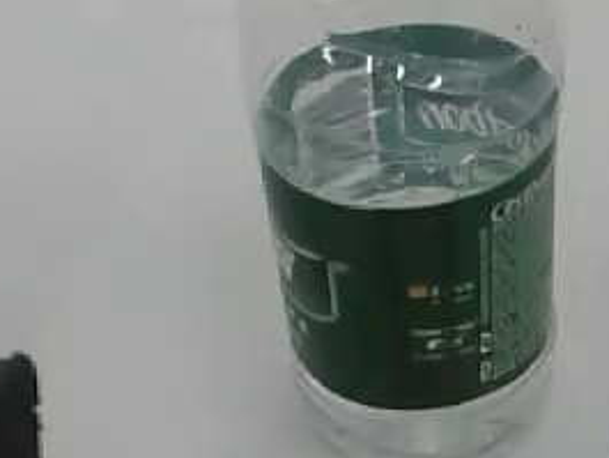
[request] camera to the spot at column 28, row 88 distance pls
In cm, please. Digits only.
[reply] 37.3
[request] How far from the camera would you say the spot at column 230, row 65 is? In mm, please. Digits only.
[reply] 373
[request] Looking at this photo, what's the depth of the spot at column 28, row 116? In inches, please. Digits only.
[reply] 14.2
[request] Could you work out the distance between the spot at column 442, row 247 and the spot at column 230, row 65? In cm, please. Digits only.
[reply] 19.0
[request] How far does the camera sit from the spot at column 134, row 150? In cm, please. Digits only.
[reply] 34.4
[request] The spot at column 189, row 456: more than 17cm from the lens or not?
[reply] yep
